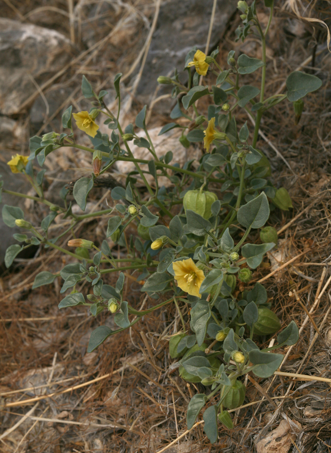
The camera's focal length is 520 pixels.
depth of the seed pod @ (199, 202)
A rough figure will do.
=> 13 inches
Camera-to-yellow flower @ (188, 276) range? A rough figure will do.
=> 12 inches
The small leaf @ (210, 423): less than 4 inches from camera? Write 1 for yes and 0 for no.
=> 0
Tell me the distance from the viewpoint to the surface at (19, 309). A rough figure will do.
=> 18 inches
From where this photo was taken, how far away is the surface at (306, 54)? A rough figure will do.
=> 17 inches
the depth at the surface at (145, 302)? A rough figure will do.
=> 15 inches
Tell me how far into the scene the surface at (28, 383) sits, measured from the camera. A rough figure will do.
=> 16 inches
